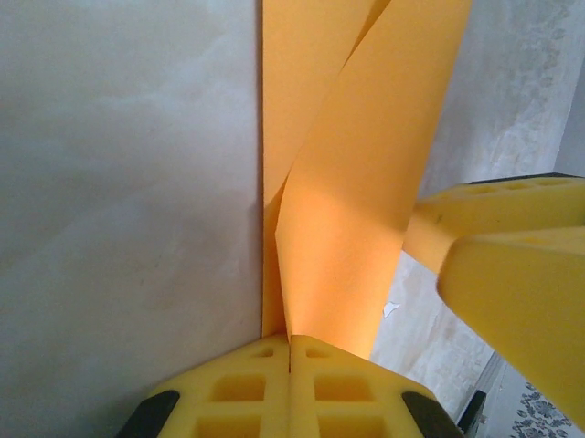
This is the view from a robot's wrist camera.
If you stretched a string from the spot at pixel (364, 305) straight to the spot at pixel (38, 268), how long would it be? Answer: 9.0 centimeters
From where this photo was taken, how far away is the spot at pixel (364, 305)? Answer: 11.4 centimeters
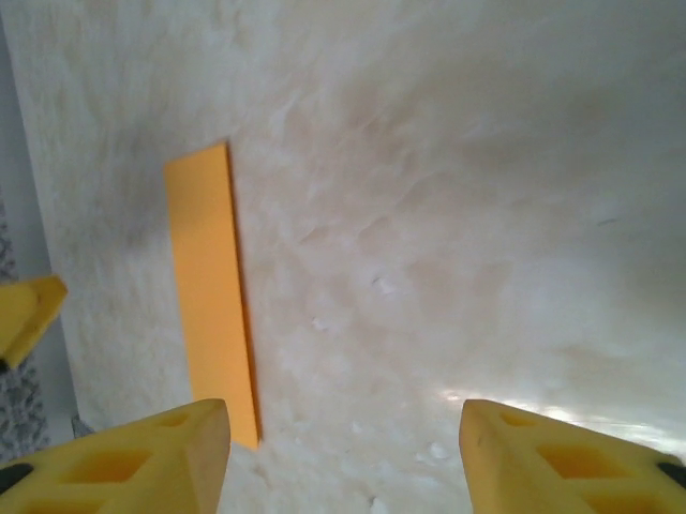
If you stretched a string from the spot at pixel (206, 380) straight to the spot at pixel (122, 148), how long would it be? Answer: 21.7 centimeters
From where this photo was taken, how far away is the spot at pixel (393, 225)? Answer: 17.5 centimeters
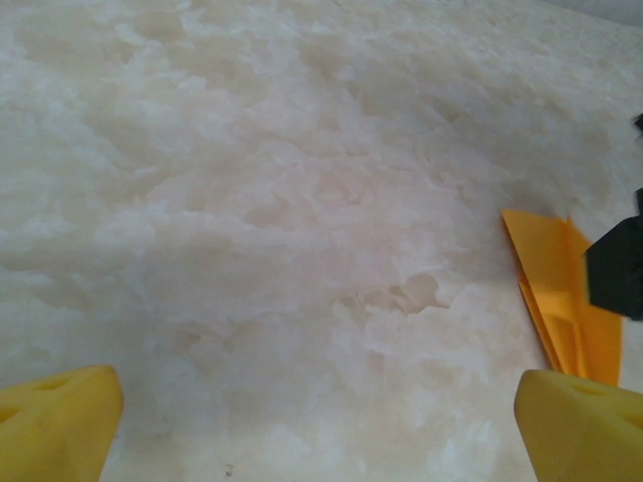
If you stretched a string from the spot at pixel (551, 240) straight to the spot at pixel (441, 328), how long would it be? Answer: 14.5 centimeters
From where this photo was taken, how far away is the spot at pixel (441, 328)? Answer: 26.0 centimeters
